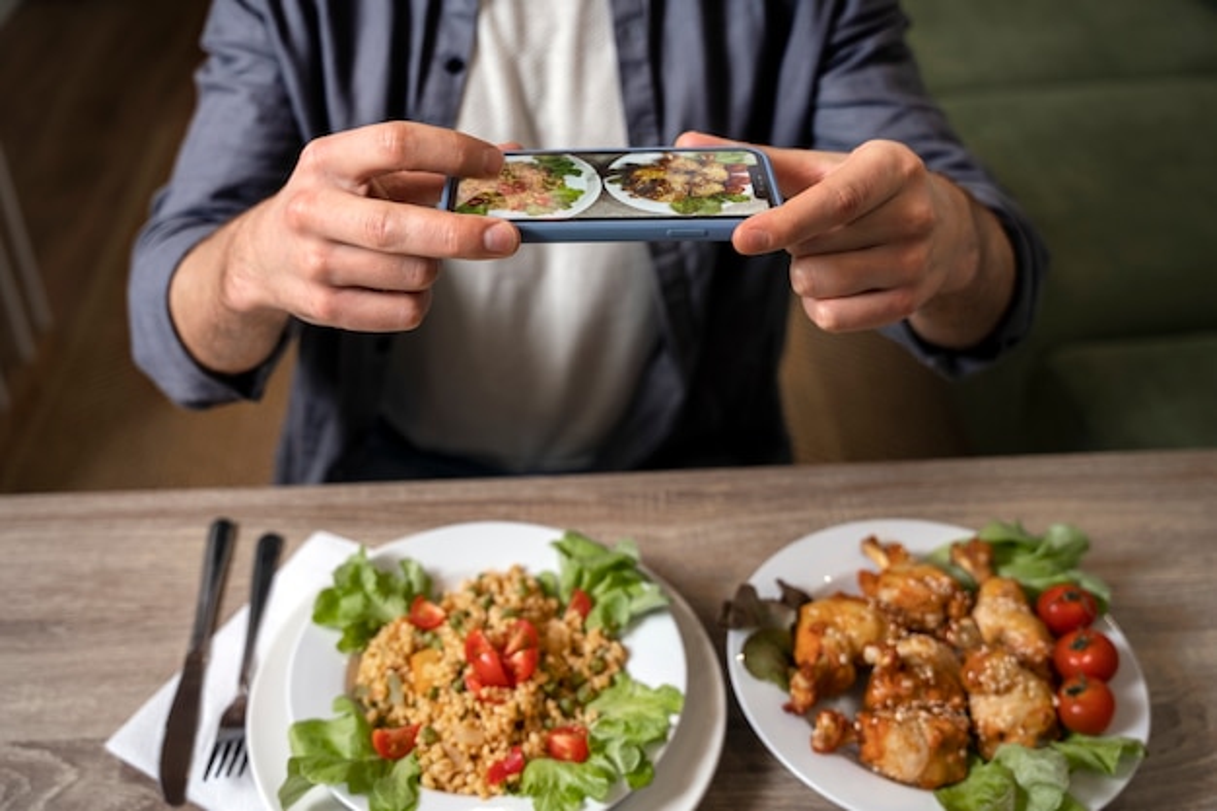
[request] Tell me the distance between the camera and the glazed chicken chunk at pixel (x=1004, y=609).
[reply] 0.961 m
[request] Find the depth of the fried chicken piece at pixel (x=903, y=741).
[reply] 0.896 m
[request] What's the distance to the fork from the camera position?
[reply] 0.940 m
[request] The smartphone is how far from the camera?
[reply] 0.876 m
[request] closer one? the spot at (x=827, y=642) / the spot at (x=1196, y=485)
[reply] the spot at (x=827, y=642)
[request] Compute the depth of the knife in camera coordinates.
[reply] 0.963 m
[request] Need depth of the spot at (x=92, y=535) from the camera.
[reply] 1.041 m
